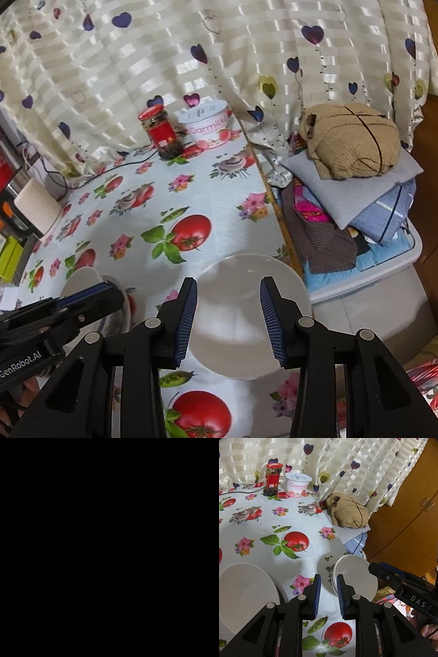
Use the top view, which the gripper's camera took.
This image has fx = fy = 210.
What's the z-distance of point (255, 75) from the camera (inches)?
18.4
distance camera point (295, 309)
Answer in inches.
3.4
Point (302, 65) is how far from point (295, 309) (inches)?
24.6
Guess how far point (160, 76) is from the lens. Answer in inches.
17.0
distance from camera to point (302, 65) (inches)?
17.0
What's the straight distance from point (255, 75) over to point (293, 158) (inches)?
10.7
